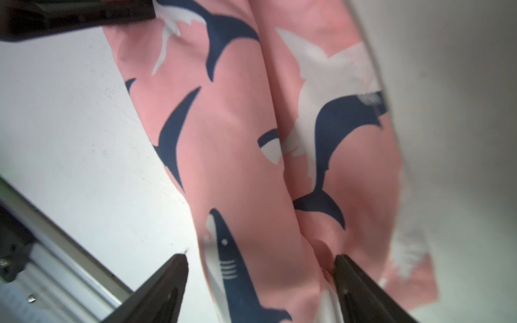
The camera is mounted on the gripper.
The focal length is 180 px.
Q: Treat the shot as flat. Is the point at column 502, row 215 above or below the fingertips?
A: above
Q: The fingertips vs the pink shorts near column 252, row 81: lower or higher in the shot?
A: lower
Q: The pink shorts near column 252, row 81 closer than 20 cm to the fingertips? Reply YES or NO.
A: YES
